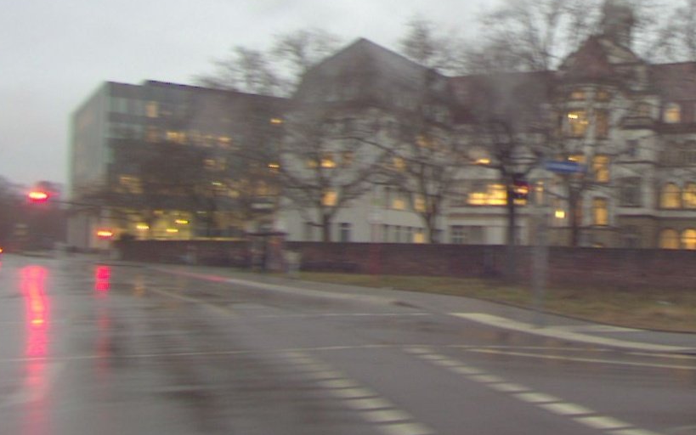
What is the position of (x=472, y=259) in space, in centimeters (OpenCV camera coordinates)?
(812, 264, 5446)

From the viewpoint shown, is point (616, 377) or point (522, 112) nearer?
point (616, 377)

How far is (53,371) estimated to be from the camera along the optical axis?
1090cm

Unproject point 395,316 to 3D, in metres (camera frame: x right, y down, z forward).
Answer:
(1.07, 2.10, 18.65)

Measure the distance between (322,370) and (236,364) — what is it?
1253 mm

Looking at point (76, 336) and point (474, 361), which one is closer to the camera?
point (474, 361)

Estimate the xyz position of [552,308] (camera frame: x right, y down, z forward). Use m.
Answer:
(5.16, 2.22, 20.79)

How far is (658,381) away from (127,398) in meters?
6.09

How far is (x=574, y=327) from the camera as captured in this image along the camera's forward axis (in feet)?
56.2

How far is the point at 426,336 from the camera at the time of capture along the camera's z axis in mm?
14706

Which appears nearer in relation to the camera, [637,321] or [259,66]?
[637,321]

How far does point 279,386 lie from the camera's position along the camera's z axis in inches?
372

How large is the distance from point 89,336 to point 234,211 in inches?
2504

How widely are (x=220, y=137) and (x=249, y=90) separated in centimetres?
445

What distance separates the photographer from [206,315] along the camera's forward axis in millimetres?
18725

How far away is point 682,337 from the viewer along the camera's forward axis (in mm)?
15954

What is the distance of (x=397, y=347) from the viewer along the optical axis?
42.6 feet

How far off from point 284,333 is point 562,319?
6.67 m

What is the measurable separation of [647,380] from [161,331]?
29.2 feet

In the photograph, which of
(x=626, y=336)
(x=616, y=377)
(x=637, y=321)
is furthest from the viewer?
(x=637, y=321)

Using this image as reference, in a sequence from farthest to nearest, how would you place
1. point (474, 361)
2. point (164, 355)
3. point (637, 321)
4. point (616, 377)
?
point (637, 321) > point (164, 355) > point (474, 361) > point (616, 377)

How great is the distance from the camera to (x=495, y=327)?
16695 mm

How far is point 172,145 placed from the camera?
6955 centimetres
